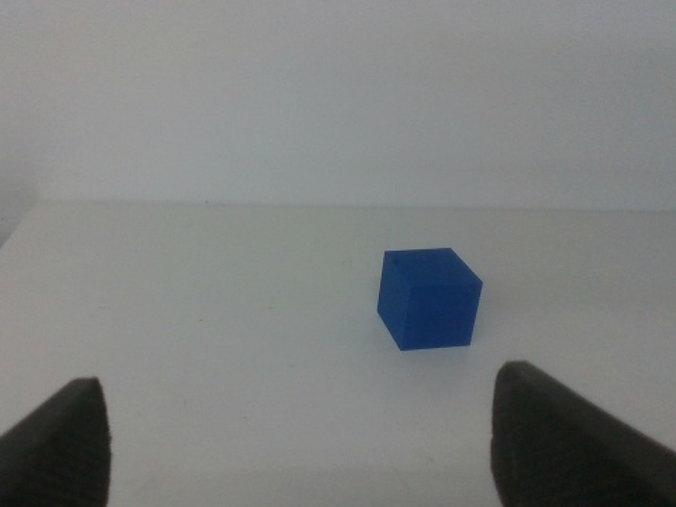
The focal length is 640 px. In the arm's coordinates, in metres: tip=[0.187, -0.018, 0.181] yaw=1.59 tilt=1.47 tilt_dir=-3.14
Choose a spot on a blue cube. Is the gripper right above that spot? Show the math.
Blue cube: pixel (430, 297)
Spot straight below the gripper: below the picture
Error right in the picture ≈ 0.101 m
Error up in the picture ≈ 0.271 m
Picture right, in the arm's axes = (cos(yaw), sin(yaw)) = (cos(1.59), sin(1.59)) = (-0.019, 1.000)
Picture up, in the arm's axes = (-sin(yaw), cos(yaw)) = (-1.000, -0.019)
Move = error right × picture right + error up × picture up = 0.101 × (-0.019, 1.000) + 0.271 × (-1.000, -0.019) = (-0.273, 0.096) m
Target = tip + move = (0.187, -0.018) + (-0.273, 0.096) = (-0.086, 0.078) m
Length of the move = √((-0.273)² + 0.096²) = 0.289 m
Lined up (within 0.02 m)? 0.289 ≥ 0.02, so no
